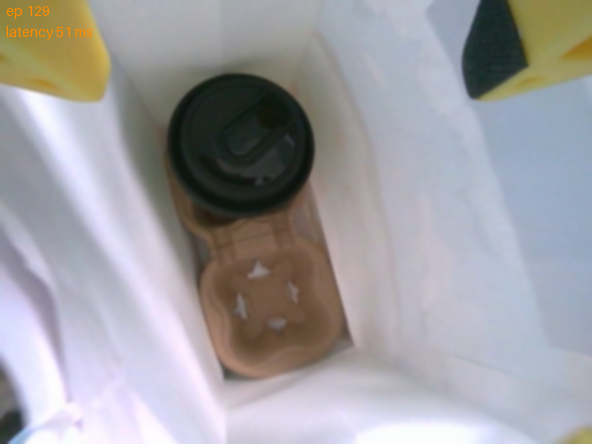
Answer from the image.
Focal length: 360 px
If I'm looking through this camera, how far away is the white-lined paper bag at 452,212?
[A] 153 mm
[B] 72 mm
A
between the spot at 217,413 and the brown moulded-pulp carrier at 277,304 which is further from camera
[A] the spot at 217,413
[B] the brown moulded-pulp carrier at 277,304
B
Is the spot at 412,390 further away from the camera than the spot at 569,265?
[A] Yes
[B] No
A
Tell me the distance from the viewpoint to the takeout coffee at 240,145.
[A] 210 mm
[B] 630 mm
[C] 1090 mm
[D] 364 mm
A
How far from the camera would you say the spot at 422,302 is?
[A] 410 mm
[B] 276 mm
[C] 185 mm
C
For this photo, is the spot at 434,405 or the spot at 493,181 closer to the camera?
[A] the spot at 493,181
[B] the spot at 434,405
A
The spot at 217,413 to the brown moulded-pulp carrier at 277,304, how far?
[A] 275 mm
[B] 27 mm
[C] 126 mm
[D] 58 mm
C
